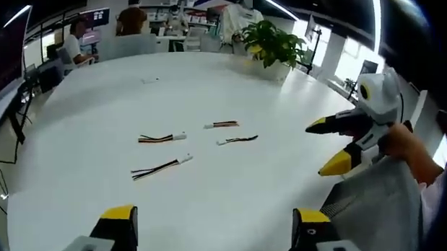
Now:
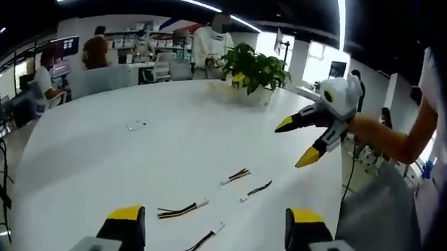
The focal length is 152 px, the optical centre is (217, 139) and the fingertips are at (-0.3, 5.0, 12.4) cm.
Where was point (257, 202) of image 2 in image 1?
[235, 149]
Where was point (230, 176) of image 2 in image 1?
[215, 122]
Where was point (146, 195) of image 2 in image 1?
[137, 125]
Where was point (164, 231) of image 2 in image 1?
[137, 152]
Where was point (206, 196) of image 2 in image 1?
[185, 131]
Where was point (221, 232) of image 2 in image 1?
[186, 163]
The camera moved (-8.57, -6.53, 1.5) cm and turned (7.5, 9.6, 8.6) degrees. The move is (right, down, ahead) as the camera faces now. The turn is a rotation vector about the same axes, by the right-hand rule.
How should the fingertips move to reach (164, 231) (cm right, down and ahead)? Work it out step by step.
In image 1: (137, 152)
Lens distortion: large, but it mostly cancels out here
With the camera's turn undone = (137, 152) rotated by (-7.5, -9.6, -8.6) degrees = (103, 191)
Shift in x = 103 − 164 = -61 px
Pixels from centre = 103 − 217 = -114 px
Depth = (focal length × move right − pixels from centre × move ahead) ÷ shift = (152 × (-8.57) − (-114) × 1.5) ÷ (-61) = (-1302.64 − (-171)) ÷ (-61) = -1131.64 ÷ (-61) = 18.6 cm
Right of the camera ≈ -7.9 cm
Down from the camera ≈ 13.8 cm
Offset = (right, down, depth) − fingertips = (-7.9, 13.8, 18.6) − (-0.3, 5.0, 12.4) = (-7.6, 8.8, 6.2) cm
Is that point where the fingertips would close? no
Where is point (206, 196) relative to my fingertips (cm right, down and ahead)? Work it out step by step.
In image 1: (185, 131)
Lens distortion: small
With the camera's turn undone = (185, 131) rotated by (-7.5, -9.6, -8.6) degrees = (158, 158)
Shift in x = 158 − 206 = -48 px
Pixels from centre = 158 − 217 = -59 px
Depth = (focal length × move right − pixels from centre × move ahead) ÷ shift = (152 × (-8.57) − (-59) × 1.5) ÷ (-48) = (-1302.64 − (-88.5)) ÷ (-48) = -1214.14 ÷ (-48) = 25.3 cm
Right of the camera ≈ -1.9 cm
Down from the camera ≈ 10.0 cm
Offset = (right, down, depth) − fingertips = (-1.9, 10.0, 25.3) − (-0.3, 5.0, 12.4) = (-1.6, 5.0, 12.9) cm
Is that point where the fingertips would close? no
